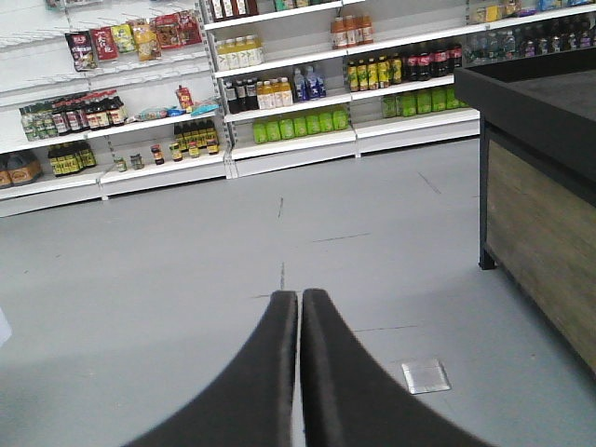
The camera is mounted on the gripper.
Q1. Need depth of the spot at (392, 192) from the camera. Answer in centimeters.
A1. 258.8 centimeters.

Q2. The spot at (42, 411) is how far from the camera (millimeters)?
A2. 1458 millimeters.

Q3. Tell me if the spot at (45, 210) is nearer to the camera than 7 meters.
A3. Yes.

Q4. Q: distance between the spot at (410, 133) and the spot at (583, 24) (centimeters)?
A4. 132.5 centimeters.

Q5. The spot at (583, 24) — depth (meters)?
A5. 3.071 meters.

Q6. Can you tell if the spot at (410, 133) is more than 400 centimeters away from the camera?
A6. No.

